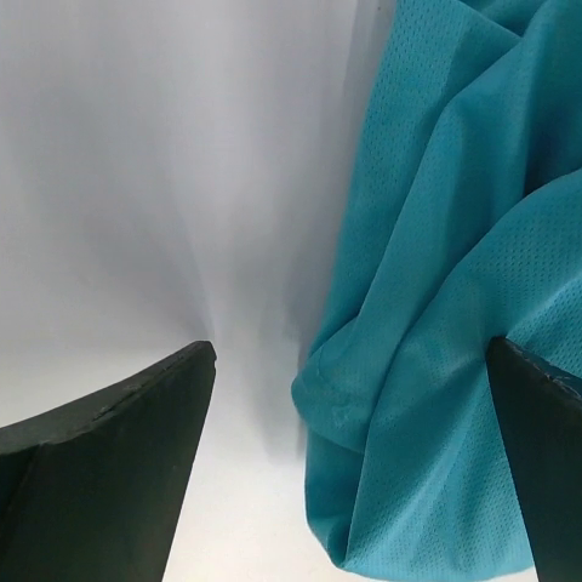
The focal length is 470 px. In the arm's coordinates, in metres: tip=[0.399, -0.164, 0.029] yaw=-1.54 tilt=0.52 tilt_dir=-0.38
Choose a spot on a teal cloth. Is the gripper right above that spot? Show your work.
Teal cloth: pixel (542, 200)
Where the gripper would land: (345, 350)
Error right in the image ≈ 0.044 m
Error up in the image ≈ 0.051 m
Image right, in the arm's axes = (cos(yaw), sin(yaw)) = (cos(-1.54), sin(-1.54)) = (0.031, -1.000)
Image up, in the arm's axes = (-sin(yaw), cos(yaw)) = (1.000, 0.031)
Move = error right * image right + error up * image up = 0.044 * (0.031, -1.000) + 0.051 * (1.000, 0.031) = (0.052, -0.042) m
Target = tip + move = (0.399, -0.164) + (0.052, -0.042) = (0.451, -0.206) m
Distance to move = sqrt(0.052^2 + (-0.042)^2) = 0.067 m
Lined up (within 0.02 m)? 0.067 >= 0.02, so no
